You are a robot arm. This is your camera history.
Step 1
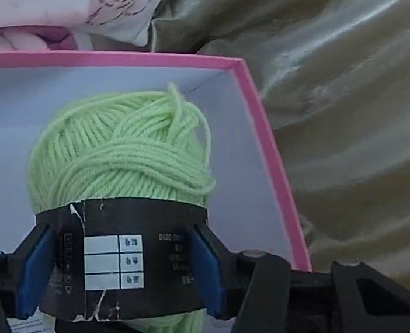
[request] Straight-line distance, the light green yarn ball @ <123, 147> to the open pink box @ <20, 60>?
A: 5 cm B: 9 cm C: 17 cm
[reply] B: 9 cm
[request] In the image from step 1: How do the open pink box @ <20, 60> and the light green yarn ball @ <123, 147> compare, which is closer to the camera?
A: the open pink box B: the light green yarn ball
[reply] B: the light green yarn ball
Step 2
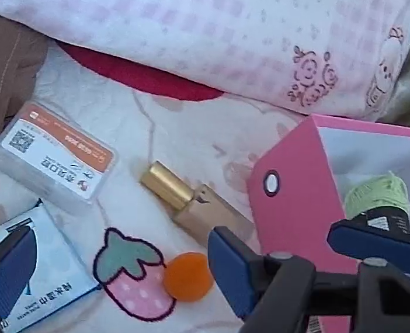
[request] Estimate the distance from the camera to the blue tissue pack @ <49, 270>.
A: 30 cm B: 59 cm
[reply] A: 30 cm
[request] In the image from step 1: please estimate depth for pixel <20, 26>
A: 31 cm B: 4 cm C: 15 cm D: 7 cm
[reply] A: 31 cm
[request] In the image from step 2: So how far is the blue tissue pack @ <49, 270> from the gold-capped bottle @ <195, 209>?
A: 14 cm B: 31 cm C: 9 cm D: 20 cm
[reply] A: 14 cm
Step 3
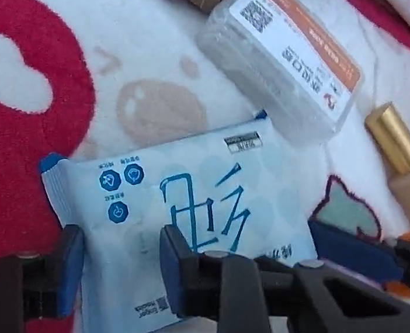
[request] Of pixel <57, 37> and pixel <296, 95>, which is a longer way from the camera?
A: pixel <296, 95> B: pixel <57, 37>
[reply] A: pixel <296, 95>
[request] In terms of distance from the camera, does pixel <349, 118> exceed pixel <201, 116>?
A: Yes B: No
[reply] A: Yes
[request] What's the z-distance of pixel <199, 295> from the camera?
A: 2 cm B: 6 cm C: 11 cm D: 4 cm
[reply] C: 11 cm
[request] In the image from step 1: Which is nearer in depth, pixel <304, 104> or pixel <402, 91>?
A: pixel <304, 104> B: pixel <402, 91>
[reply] B: pixel <402, 91>
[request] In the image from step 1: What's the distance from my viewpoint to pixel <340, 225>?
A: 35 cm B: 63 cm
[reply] B: 63 cm
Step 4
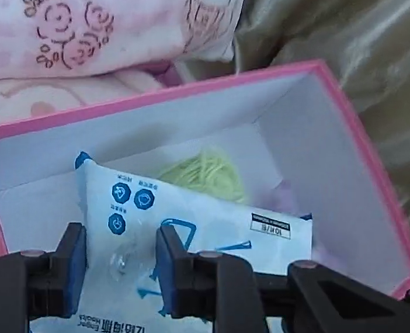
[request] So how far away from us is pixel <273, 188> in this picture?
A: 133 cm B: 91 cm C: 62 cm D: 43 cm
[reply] D: 43 cm
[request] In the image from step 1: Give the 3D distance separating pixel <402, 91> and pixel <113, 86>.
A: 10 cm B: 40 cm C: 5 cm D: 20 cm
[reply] B: 40 cm
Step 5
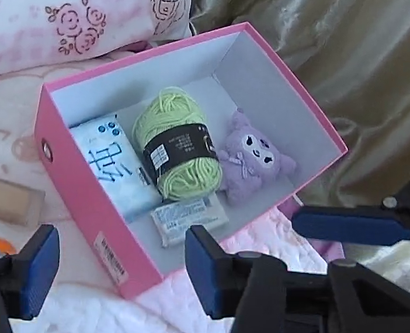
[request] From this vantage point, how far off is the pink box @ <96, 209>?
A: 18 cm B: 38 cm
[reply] B: 38 cm
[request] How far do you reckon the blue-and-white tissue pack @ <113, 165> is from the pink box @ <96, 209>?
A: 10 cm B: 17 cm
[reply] A: 10 cm
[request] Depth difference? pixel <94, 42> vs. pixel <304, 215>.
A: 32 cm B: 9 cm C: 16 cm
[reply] A: 32 cm
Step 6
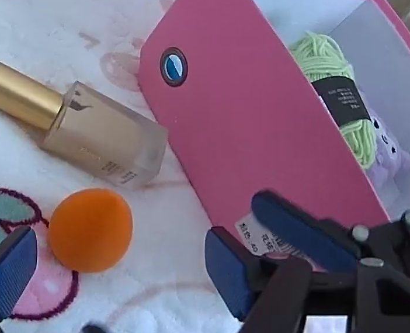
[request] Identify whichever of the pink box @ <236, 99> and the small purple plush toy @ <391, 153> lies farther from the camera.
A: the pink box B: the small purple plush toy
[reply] B: the small purple plush toy
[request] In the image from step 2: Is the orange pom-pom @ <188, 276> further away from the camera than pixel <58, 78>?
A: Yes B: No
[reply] B: No
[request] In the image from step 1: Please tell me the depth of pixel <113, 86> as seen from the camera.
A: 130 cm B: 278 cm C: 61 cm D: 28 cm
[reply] D: 28 cm
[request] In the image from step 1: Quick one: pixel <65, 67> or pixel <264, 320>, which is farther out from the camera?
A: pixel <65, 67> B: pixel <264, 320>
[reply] A: pixel <65, 67>
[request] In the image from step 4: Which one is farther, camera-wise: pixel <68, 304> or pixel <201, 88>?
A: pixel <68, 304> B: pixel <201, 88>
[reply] B: pixel <201, 88>
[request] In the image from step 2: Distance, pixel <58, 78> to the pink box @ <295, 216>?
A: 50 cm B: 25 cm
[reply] B: 25 cm
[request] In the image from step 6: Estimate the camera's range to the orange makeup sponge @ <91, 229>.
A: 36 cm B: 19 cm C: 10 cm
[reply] B: 19 cm
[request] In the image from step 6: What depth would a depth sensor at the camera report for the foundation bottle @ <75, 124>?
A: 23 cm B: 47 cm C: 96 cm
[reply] A: 23 cm
